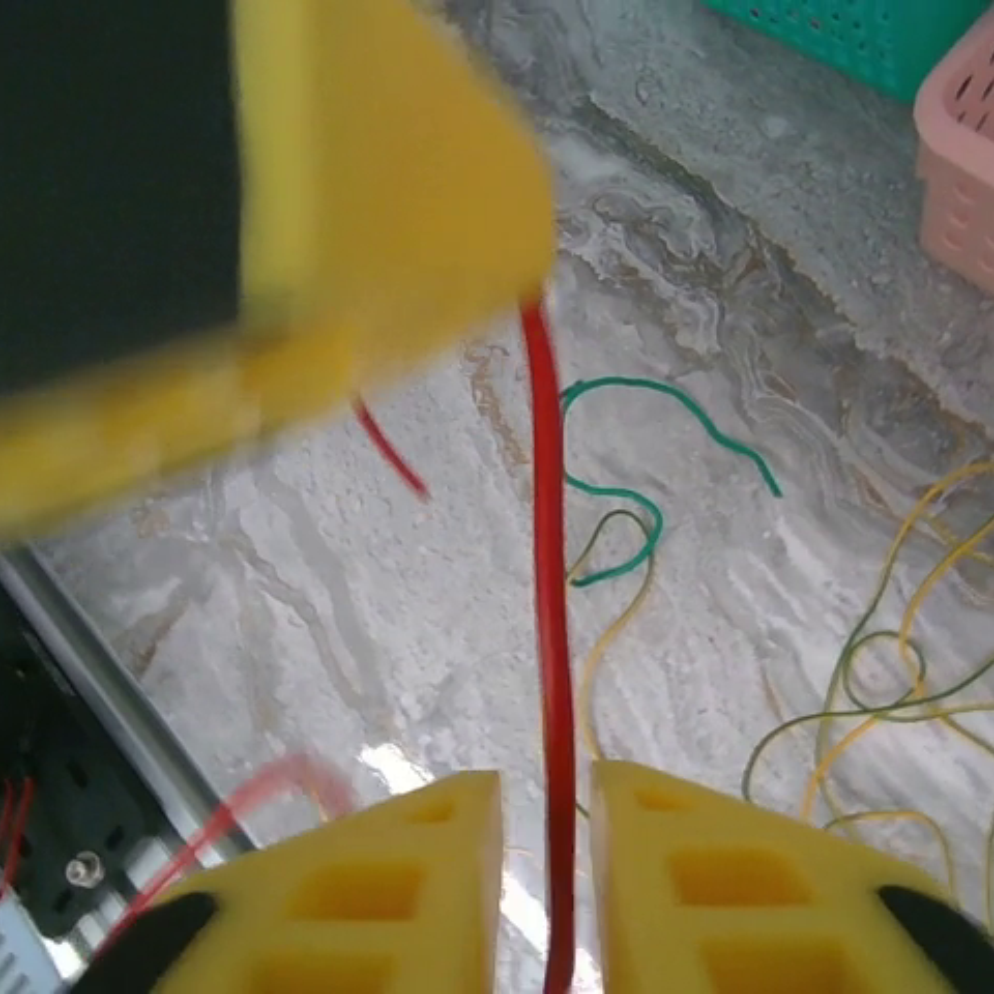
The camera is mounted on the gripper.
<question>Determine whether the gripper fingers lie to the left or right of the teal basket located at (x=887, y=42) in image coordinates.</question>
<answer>Left</answer>
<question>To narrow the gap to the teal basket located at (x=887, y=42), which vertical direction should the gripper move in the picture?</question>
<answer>Up</answer>
